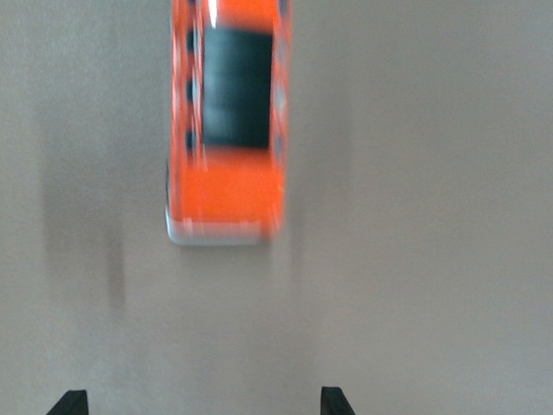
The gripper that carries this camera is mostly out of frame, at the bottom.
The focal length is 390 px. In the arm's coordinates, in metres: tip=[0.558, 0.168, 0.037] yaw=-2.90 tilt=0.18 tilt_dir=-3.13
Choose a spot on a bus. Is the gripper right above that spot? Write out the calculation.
Bus: pixel (228, 122)
Going straight down, the gripper lands at: (197, 354)
Gap right in the picture: about 0.012 m
Gap up in the picture: about 0.112 m
Picture right, in the arm's axes = (cos(yaw), sin(yaw)) = (cos(-2.90), sin(-2.90)) = (-0.971, -0.239)
Picture up, in the arm's axes = (-sin(yaw), cos(yaw)) = (0.239, -0.971)
Move = gap right * picture right + gap up * picture up = 0.012 * (-0.971, -0.239) + 0.112 * (0.239, -0.971) = (0.015, -0.112) m
Target = tip + move = (0.558, 0.168) + (0.015, -0.112) = (0.573, 0.056) m
Distance to move = sqrt(0.015^2 + (-0.112)^2) = 0.113 m
Lined up (within 0.02 m)? 0.113 >= 0.02, so no
